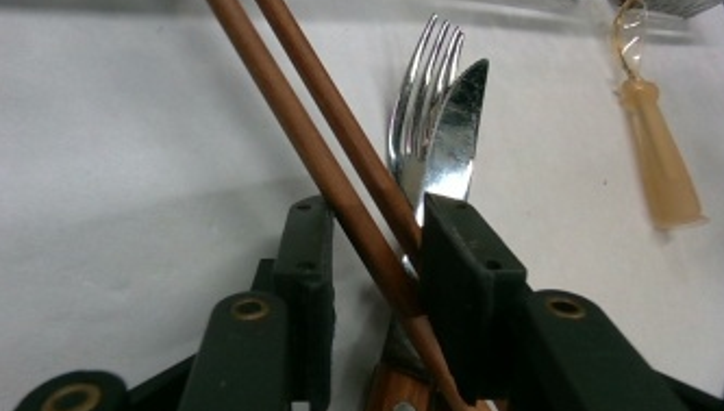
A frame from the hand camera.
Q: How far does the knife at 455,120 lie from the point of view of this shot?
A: 5.7 inches or so.
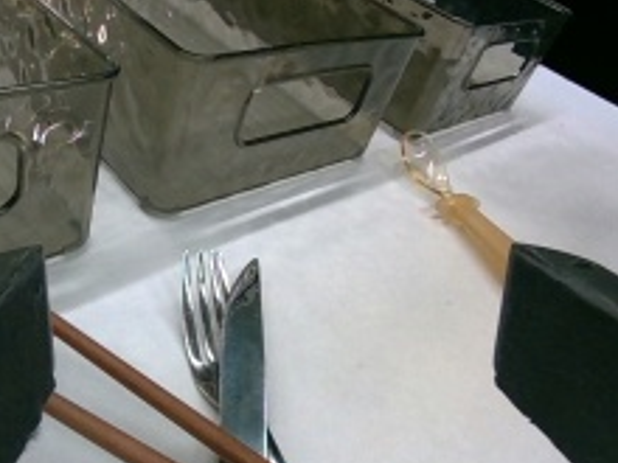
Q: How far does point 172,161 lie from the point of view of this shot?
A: 9.5 inches or so.
